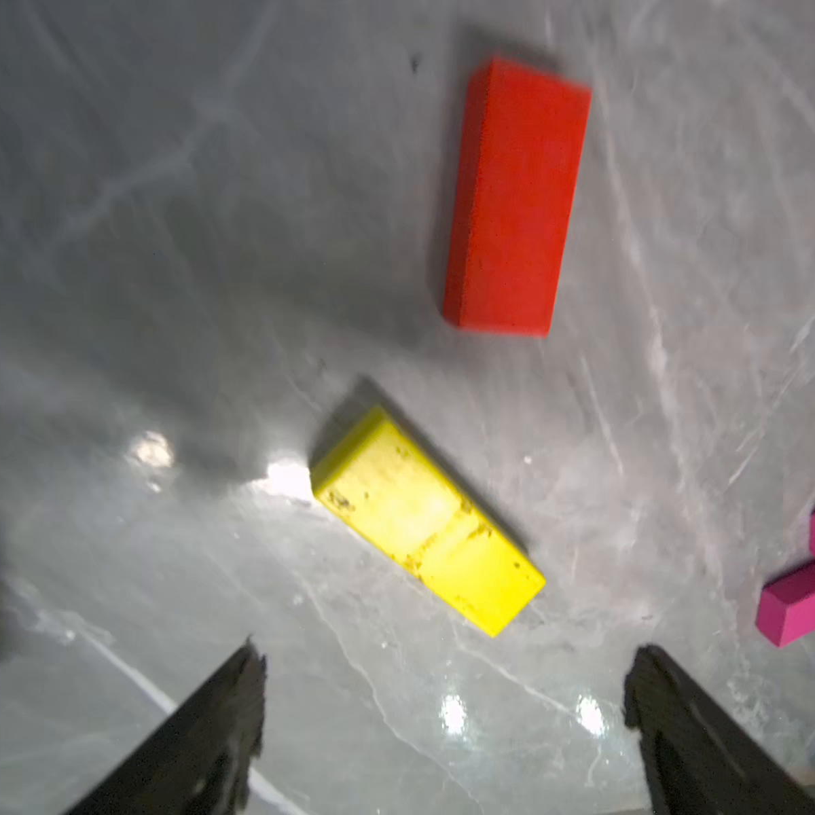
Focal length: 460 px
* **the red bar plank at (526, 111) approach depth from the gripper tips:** 2.6 inches
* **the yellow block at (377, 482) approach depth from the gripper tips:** 1.8 inches
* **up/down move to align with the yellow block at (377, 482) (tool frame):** 0.5 inches up
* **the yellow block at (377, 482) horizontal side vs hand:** left
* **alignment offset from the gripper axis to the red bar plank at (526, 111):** 0.7 inches right, 3.9 inches up
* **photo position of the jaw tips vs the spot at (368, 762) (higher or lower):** higher
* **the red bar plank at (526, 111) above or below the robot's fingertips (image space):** above
